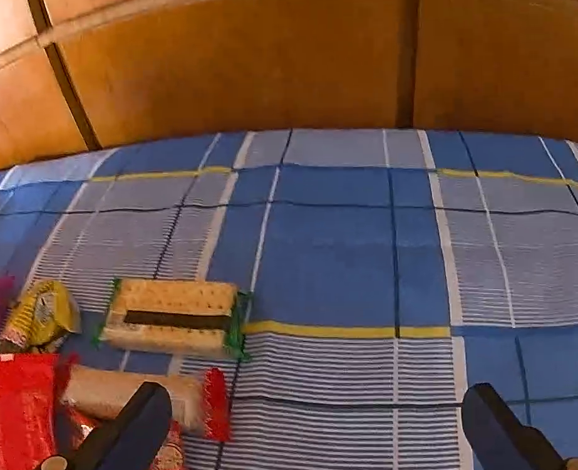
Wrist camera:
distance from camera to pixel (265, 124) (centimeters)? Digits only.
41.1

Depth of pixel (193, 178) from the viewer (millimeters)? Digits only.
347

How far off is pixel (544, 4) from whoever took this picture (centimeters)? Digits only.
26.0

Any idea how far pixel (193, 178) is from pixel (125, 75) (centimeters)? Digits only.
16.4

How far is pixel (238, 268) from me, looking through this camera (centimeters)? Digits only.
26.6

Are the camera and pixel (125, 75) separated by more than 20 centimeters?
Yes

